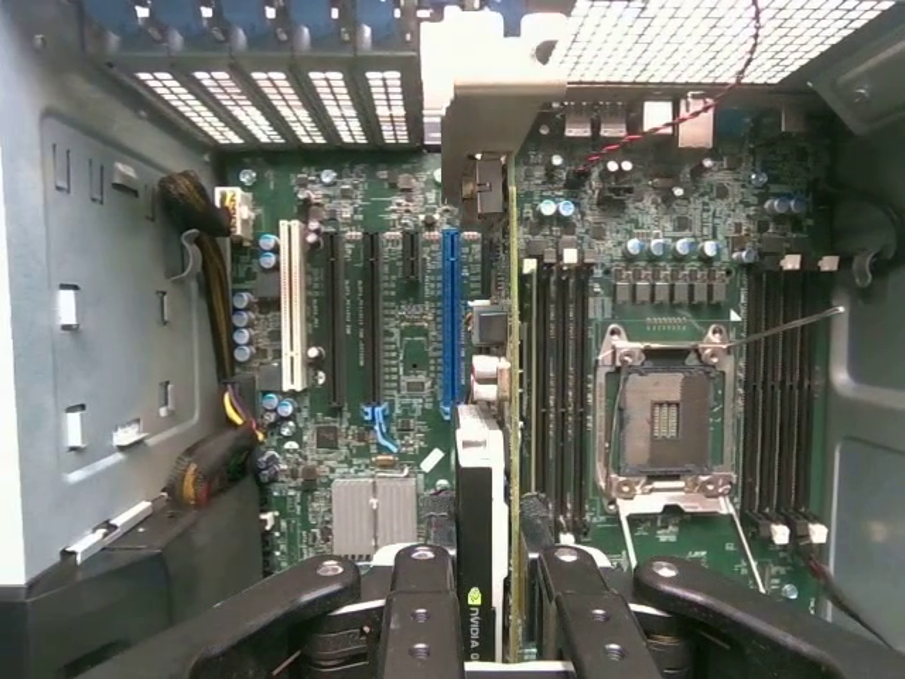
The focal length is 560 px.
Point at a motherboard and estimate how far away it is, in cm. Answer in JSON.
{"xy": [670, 442], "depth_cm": 29.9}
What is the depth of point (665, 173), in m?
0.29
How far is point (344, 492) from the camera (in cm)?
29.0
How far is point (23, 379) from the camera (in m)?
0.15
